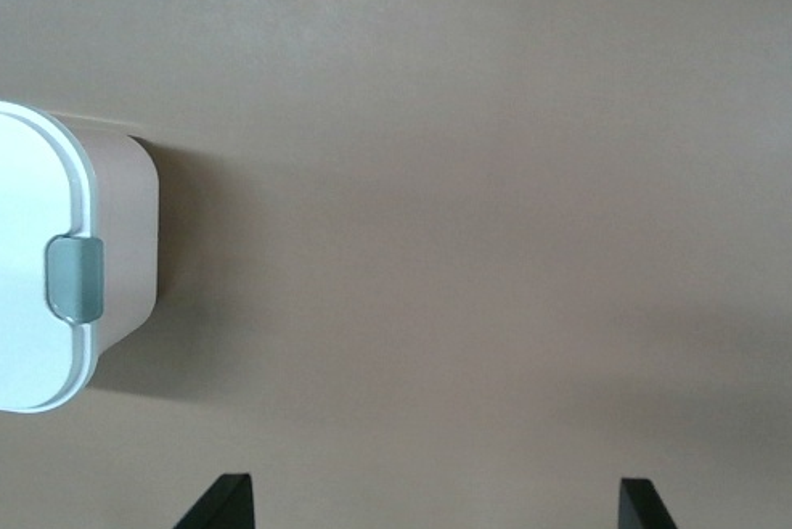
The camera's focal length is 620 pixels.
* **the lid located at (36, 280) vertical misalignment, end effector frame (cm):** up by 1.7
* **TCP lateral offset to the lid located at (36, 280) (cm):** left by 31.5
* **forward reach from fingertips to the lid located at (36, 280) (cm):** 29.5
